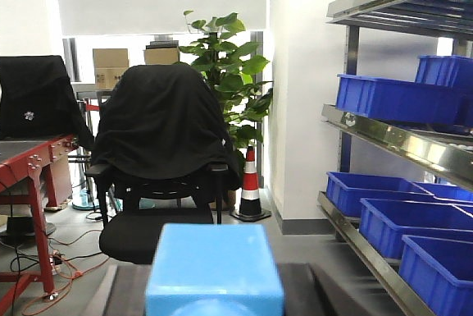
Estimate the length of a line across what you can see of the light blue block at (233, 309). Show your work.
Actual size ~ 2.8 cm
Edge pixels: (145, 309), (284, 309)
Apparent size = 284 - 145 = 139 px
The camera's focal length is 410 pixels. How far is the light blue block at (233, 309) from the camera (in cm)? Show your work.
Depth = focal length * actual size / apparent size = 410 * 2.8 / 139 = 8.3 cm
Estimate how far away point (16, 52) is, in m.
2.97
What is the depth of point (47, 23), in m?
2.91
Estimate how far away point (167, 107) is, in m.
1.93
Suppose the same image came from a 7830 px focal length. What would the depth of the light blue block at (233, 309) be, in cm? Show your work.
Depth = focal length * actual size / apparent size = 7830 * 2.8 / 139 = 157.7 cm
